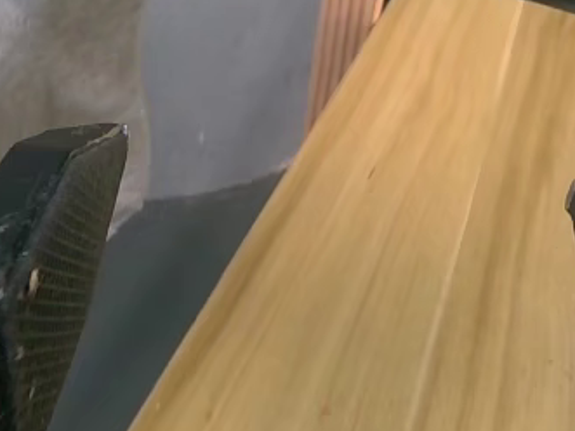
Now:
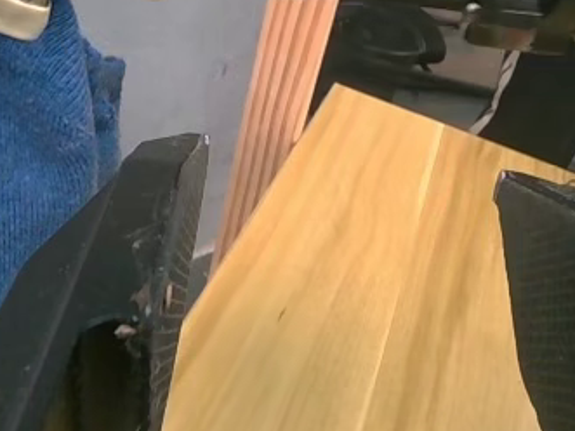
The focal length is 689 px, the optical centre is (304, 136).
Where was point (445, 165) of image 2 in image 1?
[526, 38]
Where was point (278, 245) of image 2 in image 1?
[364, 116]
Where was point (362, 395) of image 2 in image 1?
[452, 242]
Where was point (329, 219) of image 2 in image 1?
[412, 91]
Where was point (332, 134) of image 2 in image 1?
[410, 14]
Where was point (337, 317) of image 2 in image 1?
[425, 175]
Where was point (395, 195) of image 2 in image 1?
[476, 66]
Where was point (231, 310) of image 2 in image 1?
[324, 173]
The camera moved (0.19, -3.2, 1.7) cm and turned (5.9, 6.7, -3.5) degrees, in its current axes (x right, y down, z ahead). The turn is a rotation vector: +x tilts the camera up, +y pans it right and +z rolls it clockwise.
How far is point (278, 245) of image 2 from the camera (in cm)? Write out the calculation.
In image 1: (364, 116)
Lens distortion: small
Corrected for the turn = (364, 116) rotated by (-5.9, -6.7, 3.5) degrees = (282, 188)
Parallax in y = 188 − 245 = -57 px
Pixels from centre = 188 − 136 = 52 px
Depth = (focal length × move down − pixels from centre × move ahead) ÷ parallax = (689 × (-3.2) − 52 × 1.7) ÷ (-57) = (-2204.8 − 88.4) ÷ (-57) = -2293.2 ÷ (-57) = 40.2 cm
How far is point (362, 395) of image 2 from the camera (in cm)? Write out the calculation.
In image 1: (452, 242)
Lens distortion: small
Corrected for the turn = (452, 242) rotated by (-5.9, -6.7, 3.5) degrees = (363, 320)
Parallax in y = 320 − 395 = -75 px
Pixels from centre = 320 − 136 = 184 px
Depth = (focal length × move down − pixels from centre × move ahead) ÷ parallax = (689 × (-3.2) − 184 × 1.7) ÷ (-75) = (-2204.8 − 312.8) ÷ (-75) = -2517.6 ÷ (-75) = 33.6 cm
